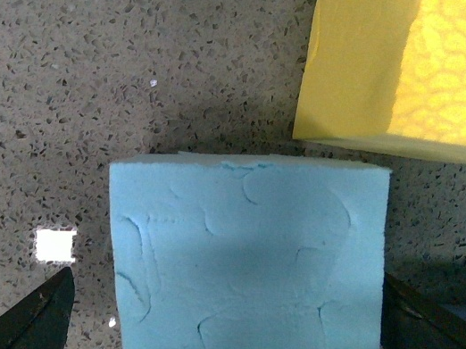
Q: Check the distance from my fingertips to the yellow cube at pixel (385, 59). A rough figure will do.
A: 7 cm away.
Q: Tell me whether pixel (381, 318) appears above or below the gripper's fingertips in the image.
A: In the image, pixel (381, 318) is below the gripper's fingertips.
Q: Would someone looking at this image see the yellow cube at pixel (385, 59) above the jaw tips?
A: Yes.
